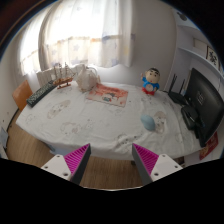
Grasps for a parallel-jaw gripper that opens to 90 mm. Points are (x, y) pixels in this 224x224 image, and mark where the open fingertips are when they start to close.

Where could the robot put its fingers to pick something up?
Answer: [[141, 123], [155, 124]]

